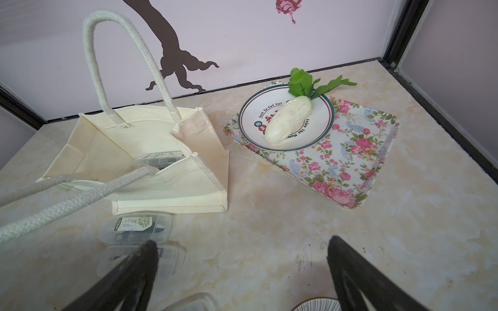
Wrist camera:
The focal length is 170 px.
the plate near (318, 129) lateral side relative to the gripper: right
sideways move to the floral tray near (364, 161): right 21.3 centimetres
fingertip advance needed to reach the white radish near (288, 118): 26.3 centimetres
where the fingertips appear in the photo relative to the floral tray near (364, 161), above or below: below
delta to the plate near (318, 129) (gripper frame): right 14.7 centimetres, down 3.3 centimetres, forward 26.3 centimetres
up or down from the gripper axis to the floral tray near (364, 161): down
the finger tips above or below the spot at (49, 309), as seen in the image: above
